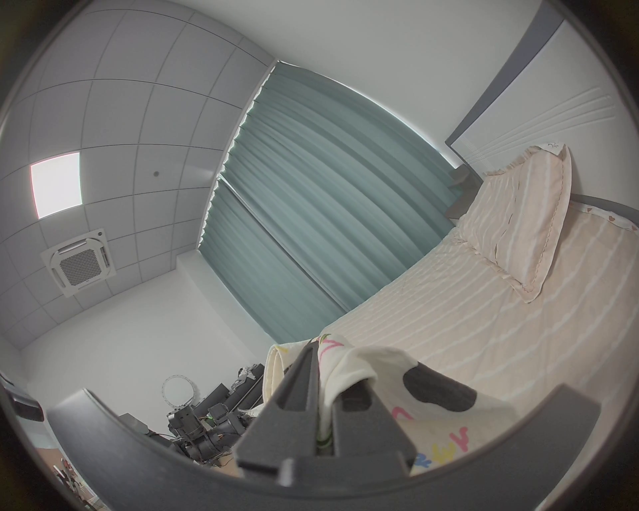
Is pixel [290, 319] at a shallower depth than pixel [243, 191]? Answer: Nope.
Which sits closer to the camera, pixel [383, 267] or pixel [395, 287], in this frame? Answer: Pixel [395, 287].
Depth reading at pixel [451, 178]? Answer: About 1.16 m.
